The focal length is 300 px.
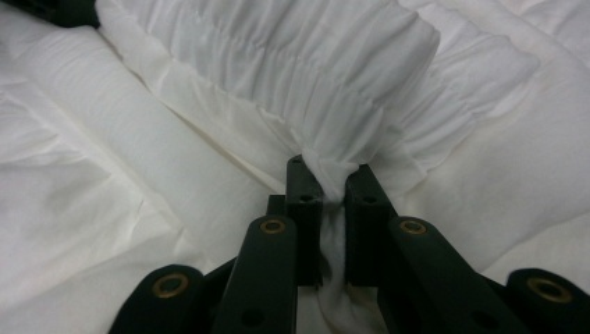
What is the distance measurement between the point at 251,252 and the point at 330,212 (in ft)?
0.12

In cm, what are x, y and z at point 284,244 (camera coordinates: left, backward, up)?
(0.2, -6.6, -1.7)

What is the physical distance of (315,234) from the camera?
0.08 metres

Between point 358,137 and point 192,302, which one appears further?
point 358,137

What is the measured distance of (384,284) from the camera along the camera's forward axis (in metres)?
0.08

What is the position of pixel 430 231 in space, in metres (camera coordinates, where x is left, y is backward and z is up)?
(-0.032, -0.072, -0.015)

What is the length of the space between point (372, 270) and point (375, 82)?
5.3cm

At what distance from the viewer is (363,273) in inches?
3.17

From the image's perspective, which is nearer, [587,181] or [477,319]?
[477,319]

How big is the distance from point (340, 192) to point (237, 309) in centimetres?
4.9

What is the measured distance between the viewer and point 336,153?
9.6cm

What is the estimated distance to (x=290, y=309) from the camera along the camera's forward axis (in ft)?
0.17

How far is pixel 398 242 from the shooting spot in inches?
2.68

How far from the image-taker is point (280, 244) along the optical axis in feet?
0.21

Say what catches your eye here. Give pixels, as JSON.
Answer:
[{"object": "gathered band", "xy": [331, 173]}]

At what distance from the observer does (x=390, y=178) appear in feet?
0.40

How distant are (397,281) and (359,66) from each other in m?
0.06
